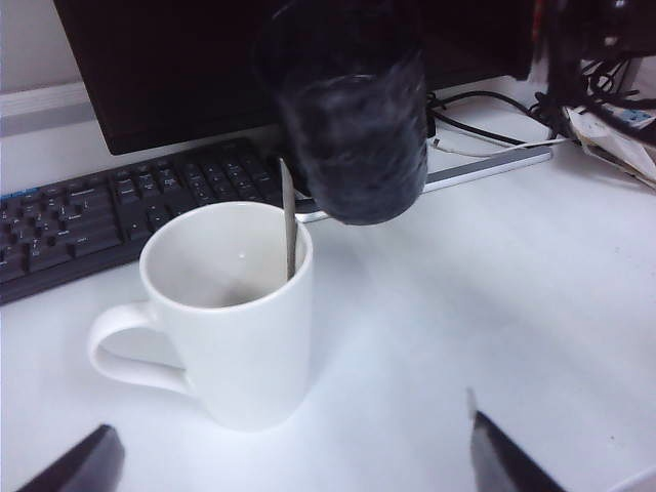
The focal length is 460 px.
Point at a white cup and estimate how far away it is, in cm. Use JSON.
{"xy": [229, 310], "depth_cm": 20.6}
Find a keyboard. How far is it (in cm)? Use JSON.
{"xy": [72, 230], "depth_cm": 40.0}
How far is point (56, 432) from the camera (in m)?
0.29
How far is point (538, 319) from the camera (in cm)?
35.9
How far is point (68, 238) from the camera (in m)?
0.39
